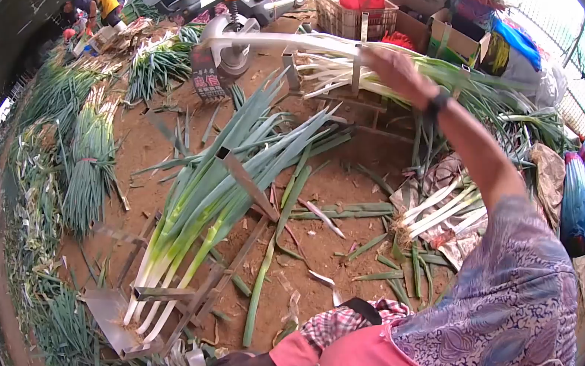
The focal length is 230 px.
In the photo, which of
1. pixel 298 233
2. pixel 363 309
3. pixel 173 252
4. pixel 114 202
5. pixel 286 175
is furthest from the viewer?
pixel 114 202

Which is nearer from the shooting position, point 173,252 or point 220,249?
point 173,252

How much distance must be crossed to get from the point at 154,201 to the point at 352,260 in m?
0.917

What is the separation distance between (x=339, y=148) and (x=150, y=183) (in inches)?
36.11

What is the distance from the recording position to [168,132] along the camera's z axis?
1.094 meters

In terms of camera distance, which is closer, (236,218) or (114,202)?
(236,218)

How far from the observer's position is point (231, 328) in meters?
0.688

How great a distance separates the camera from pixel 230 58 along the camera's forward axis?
3.594 feet

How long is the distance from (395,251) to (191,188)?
0.708 metres

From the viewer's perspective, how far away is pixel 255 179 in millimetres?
646

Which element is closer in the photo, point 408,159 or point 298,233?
point 298,233

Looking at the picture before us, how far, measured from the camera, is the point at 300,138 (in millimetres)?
716

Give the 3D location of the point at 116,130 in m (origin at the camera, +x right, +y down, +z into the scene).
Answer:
(-1.227, -0.378, 1.222)

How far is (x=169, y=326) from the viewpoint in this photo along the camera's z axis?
27.86 inches

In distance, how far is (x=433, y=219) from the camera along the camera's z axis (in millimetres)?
732

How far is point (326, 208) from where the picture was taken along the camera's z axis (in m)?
0.826

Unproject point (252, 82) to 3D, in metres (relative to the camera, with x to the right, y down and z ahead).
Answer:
(-0.221, -0.567, 1.197)

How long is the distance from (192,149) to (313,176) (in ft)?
1.899

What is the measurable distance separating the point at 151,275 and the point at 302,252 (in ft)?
1.694

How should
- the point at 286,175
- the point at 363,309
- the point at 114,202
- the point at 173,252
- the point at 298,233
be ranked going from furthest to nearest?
the point at 114,202 > the point at 286,175 > the point at 298,233 > the point at 173,252 > the point at 363,309

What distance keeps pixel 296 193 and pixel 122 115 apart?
4.711 ft

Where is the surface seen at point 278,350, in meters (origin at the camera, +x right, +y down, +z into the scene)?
(-0.022, 0.312, 0.345)

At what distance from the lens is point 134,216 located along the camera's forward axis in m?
0.926
